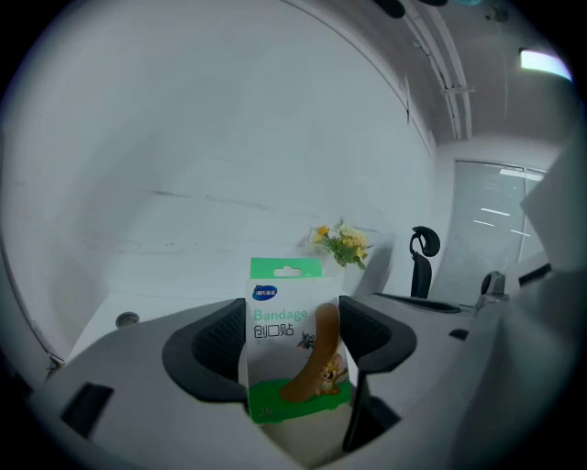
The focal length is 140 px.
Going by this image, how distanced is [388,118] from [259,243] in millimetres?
985

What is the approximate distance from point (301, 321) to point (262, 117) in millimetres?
447

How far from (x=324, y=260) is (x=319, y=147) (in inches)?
16.28

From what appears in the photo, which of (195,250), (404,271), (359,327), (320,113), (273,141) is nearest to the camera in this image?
(359,327)

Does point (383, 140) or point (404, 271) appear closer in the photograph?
point (383, 140)

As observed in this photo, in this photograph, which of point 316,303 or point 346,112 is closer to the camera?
point 316,303

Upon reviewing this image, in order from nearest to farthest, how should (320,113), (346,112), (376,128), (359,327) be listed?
(359,327)
(320,113)
(346,112)
(376,128)

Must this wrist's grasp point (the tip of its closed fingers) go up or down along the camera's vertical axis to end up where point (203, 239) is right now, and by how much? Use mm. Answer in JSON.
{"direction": "up", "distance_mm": 39}

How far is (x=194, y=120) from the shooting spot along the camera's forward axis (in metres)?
0.23

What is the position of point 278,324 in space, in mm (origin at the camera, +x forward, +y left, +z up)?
(81, 10, -60)

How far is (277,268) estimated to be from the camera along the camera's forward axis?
0.10 metres

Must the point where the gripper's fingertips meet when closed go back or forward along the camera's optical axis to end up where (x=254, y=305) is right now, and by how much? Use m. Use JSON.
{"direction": "back", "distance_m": 0.025}

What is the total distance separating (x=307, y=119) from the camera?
368 mm

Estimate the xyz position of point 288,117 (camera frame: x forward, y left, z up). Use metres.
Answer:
(0.339, 0.015, 0.345)

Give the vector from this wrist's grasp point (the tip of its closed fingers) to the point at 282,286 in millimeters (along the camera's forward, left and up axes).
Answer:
(-16, 16, 15)

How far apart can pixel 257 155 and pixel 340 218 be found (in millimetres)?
374

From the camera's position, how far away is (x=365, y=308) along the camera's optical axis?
66 mm

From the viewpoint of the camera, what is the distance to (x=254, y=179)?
1.120ft

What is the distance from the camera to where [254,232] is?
375mm

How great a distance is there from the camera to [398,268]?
108.4cm

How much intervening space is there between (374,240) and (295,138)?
2.156 feet

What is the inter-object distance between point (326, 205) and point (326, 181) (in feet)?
0.27

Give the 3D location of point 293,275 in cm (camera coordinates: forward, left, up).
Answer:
(10.0, 0.0, -3.2)

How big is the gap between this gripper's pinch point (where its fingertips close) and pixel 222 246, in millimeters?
303

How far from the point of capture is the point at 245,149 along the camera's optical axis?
12.25 inches

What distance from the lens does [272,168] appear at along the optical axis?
358 mm
